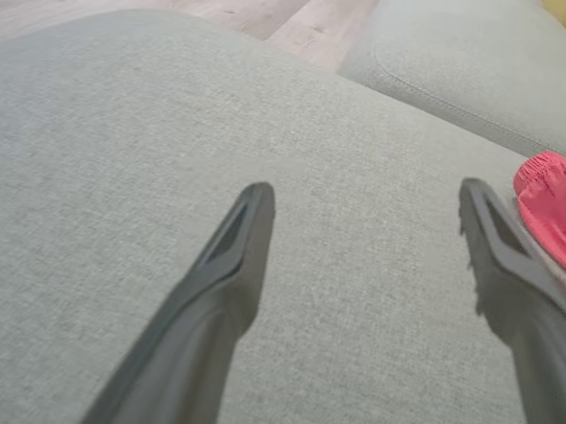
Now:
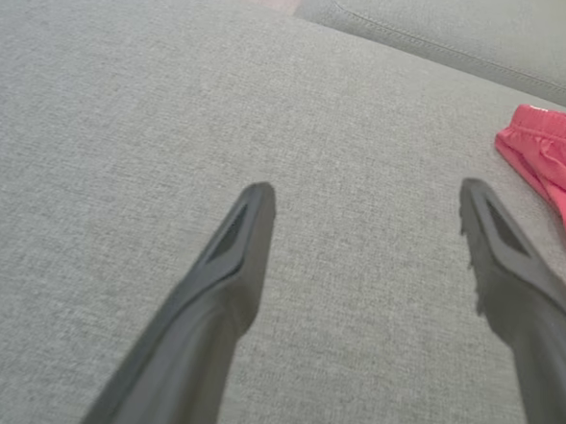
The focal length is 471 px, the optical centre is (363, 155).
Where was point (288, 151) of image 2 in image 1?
[342, 206]
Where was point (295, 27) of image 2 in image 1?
[347, 89]
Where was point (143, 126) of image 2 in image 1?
[220, 171]
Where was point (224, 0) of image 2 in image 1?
[286, 59]
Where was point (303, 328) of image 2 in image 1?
[350, 370]
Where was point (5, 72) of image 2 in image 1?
[105, 110]
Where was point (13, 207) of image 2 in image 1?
[113, 233]
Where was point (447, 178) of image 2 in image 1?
hidden
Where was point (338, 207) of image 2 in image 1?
[384, 263]
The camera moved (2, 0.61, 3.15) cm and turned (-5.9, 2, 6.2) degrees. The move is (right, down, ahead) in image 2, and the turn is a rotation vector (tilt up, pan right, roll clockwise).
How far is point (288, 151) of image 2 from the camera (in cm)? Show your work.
Match in image 1: (342, 206)
Lens distortion: small
With the camera's turn undone = (342, 206) rotated by (5.9, -2, -6.2) degrees = (329, 160)
Parallax in x = 329 - 288 = 41 px
Pixels from centre = 329 - 363 = -34 px
Depth = (focal length × move right - pixels from centre × move ahead) / parallax = (471 × 2 - (-34) × 3.15) / 41 = (942 - (-107.1)) / 41 = 1049.1 / 41 = 25.6 cm
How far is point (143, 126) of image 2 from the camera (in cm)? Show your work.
Match in image 1: (220, 171)
Lens distortion: small
With the camera's turn undone = (220, 171) rotated by (5.9, -2, -6.2) degrees = (202, 139)
Parallax in x = 202 - 143 = 59 px
Pixels from centre = 202 - 363 = -161 px
Depth = (focal length × move right - pixels from centre × move ahead) / parallax = (471 × 2 - (-161) × 3.15) / 59 = (942 - (-507.15)) / 59 = 1449.15 / 59 = 24.6 cm
